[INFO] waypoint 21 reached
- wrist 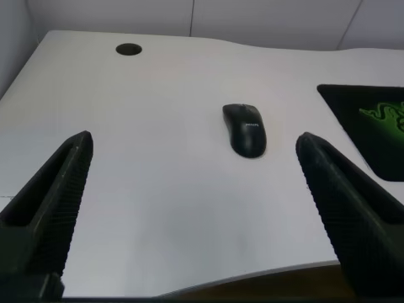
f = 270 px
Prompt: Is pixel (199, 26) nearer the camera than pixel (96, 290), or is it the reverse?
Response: pixel (96, 290)

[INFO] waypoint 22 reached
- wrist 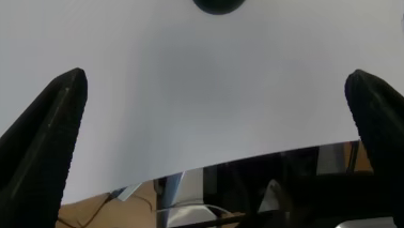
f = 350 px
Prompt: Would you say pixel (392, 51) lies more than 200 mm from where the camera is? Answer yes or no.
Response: Yes

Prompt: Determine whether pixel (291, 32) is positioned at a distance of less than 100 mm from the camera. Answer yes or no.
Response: No

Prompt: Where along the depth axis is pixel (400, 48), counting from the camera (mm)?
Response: 354

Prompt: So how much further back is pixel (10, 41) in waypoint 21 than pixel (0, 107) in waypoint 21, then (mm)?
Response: 80

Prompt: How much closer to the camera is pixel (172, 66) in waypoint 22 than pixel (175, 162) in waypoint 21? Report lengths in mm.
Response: 66

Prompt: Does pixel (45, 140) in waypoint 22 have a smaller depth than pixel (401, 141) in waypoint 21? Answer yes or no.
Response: Yes

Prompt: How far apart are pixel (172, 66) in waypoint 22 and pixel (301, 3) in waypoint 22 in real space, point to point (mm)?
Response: 135

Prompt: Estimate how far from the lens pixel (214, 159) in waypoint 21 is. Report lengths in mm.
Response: 407

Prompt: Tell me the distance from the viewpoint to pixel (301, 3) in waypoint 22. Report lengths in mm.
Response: 319

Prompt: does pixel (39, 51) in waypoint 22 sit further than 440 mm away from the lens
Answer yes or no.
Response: No

